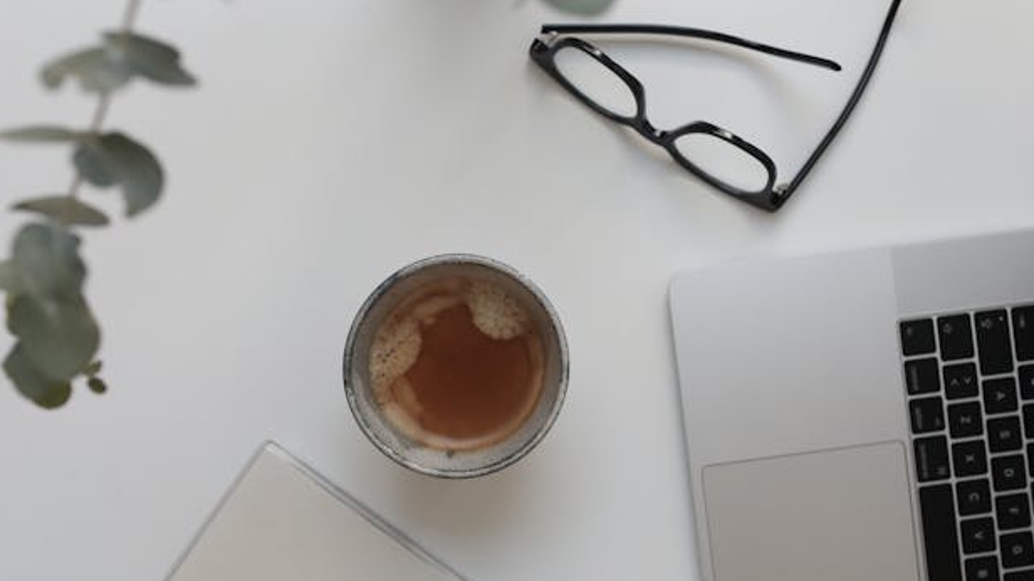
What's the distance to the green leaf seen at (66,210) from the camera position (centimetres)?
67.2 cm
What's the straight distance from the eyeglasses temple arm seen at (690,34) over to point (920,93) (centimetres)?
11.3 cm
How far is the eyeglasses temple arm seen at (690,34) from me, looking through this camera (centimetres)?
86.5 cm
How far does the coffee cup lie from the point of view of this shot (centimetres)?
85.5 cm
Depth reading at point (942,501) (centimetres)?
85.8 cm
